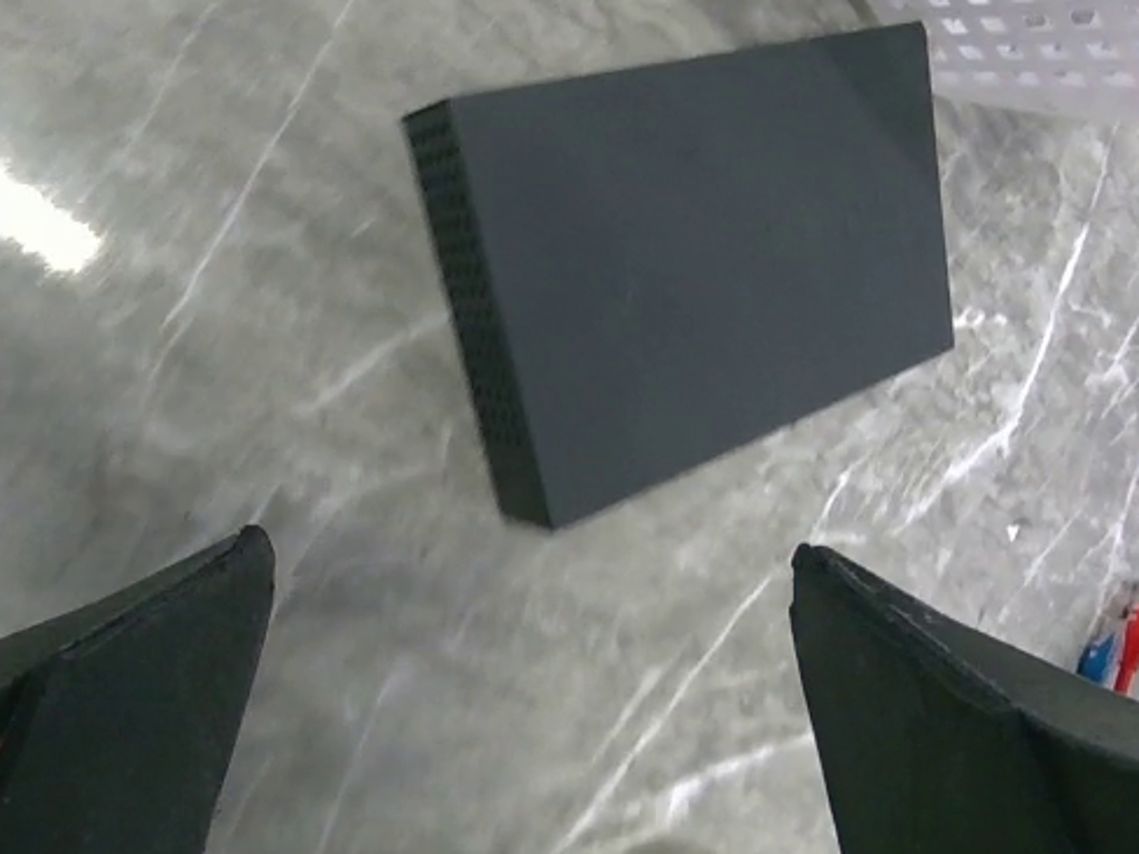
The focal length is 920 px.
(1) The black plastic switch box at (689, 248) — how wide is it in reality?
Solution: 0.097 m
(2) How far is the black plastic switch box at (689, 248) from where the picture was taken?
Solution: 0.225 m
